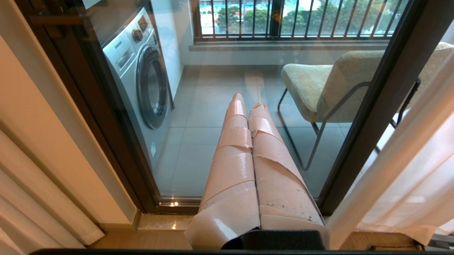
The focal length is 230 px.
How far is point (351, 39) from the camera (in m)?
0.644
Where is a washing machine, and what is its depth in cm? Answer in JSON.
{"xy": [131, 50], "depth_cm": 72.3}
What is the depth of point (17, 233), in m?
0.854
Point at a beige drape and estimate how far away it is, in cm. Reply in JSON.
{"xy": [399, 201], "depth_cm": 92.0}
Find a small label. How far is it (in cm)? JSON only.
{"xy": [153, 145], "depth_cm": 104.1}
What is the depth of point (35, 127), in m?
0.701
